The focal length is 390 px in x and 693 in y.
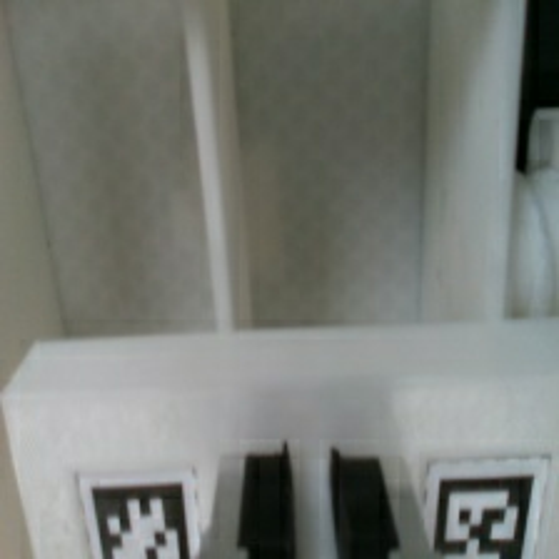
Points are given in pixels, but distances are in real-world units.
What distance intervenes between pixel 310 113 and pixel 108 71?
0.200ft

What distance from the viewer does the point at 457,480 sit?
72mm

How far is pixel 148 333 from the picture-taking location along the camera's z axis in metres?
0.137

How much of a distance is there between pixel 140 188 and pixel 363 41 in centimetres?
7.3

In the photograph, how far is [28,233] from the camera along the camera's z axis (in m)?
0.126

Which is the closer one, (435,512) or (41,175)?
(435,512)

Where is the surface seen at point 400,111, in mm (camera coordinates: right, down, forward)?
(36, -28, 121)

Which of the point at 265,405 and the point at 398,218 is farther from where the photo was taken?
the point at 398,218

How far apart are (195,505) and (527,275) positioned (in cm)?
8.0

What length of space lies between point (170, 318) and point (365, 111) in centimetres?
7.5

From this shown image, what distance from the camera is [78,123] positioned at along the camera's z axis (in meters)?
0.121

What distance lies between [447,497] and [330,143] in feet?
0.230

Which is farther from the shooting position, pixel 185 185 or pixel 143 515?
pixel 185 185

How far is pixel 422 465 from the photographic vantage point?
71mm

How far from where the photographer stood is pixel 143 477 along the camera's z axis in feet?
0.236

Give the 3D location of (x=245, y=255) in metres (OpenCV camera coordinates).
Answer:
(-0.013, -0.004, 0.131)

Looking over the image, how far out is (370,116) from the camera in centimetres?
12.2

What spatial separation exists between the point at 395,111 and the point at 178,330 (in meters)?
0.083

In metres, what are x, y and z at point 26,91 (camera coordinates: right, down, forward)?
(-0.077, -0.031, 0.119)

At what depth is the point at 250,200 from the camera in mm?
127

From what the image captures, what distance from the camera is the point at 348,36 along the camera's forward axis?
0.116 meters
